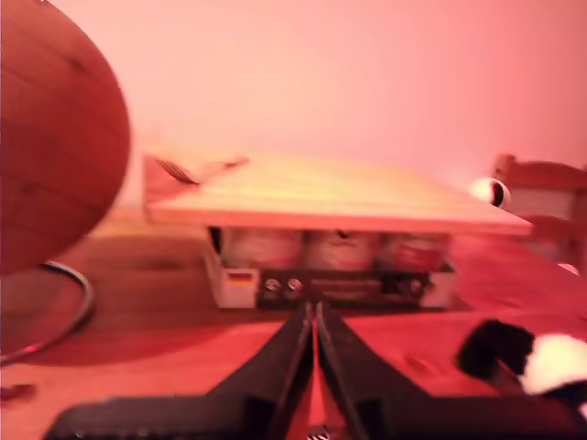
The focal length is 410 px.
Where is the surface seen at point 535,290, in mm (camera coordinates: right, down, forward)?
(384, 103, 693)

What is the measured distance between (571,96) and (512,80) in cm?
18.7

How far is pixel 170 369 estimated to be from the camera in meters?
0.379

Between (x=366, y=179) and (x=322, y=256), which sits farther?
(x=366, y=179)

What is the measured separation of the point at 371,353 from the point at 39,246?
329 mm

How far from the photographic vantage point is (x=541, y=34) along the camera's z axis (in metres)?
0.891

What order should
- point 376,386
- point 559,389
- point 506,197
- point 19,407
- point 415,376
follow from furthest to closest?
point 506,197
point 415,376
point 559,389
point 19,407
point 376,386

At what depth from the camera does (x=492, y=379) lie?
439mm

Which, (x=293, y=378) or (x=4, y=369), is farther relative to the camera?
(x=4, y=369)

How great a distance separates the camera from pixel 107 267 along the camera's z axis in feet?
1.760

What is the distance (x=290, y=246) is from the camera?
18.88 inches

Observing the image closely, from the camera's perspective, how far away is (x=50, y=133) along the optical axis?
0.990 feet

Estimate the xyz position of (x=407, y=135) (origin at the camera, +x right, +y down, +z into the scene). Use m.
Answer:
(0.219, -0.197, 0.877)

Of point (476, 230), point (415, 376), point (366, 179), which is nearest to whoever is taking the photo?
point (415, 376)

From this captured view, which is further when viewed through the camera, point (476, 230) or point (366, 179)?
point (366, 179)

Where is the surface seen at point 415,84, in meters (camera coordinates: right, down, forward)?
(0.226, -0.291, 0.841)

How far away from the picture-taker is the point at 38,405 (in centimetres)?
31.9

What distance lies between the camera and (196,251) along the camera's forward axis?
0.618 meters

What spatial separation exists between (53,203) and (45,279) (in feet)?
0.691

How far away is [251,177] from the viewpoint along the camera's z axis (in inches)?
20.34

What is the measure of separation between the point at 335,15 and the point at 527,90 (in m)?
0.490

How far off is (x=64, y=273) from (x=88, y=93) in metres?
0.264

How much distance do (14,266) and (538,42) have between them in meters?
1.022
